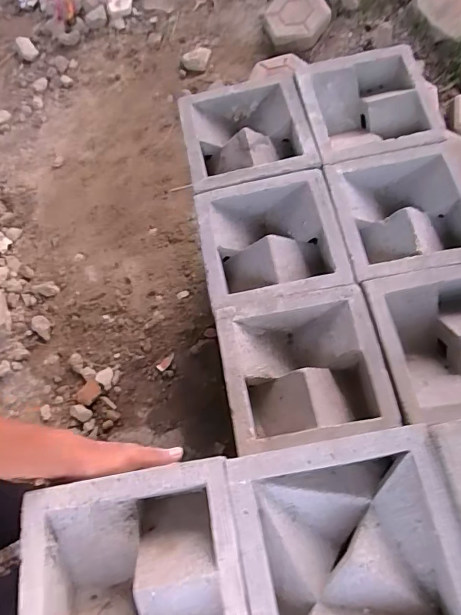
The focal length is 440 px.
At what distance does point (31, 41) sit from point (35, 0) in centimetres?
16.7

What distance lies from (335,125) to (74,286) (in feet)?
2.598

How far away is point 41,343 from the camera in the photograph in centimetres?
113.2

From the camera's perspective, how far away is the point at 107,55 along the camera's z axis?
5.018ft

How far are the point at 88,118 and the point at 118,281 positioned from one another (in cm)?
59.0

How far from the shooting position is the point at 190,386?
1084 mm

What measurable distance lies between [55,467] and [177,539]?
137 mm

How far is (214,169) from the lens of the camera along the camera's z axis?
75.6 cm

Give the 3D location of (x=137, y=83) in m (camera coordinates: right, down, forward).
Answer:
(-0.315, -0.757, 1.480)

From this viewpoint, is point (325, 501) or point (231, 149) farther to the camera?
point (231, 149)

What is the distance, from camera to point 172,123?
4.685 ft

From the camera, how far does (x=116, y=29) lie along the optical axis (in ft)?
5.134

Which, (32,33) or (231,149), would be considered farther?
(32,33)

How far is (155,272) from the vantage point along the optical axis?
120.4 centimetres

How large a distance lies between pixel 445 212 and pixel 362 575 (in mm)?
519

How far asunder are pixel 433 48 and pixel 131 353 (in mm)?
1335

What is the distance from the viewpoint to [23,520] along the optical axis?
410mm

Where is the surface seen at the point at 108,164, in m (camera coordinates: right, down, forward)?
(-0.381, -0.449, 1.368)

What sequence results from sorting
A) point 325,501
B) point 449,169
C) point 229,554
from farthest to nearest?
point 449,169
point 325,501
point 229,554

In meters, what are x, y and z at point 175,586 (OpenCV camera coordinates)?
(-0.049, 0.249, 0.391)

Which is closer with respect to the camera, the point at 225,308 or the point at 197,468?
the point at 197,468

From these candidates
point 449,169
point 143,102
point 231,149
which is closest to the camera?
point 449,169

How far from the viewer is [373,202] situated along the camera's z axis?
705 millimetres
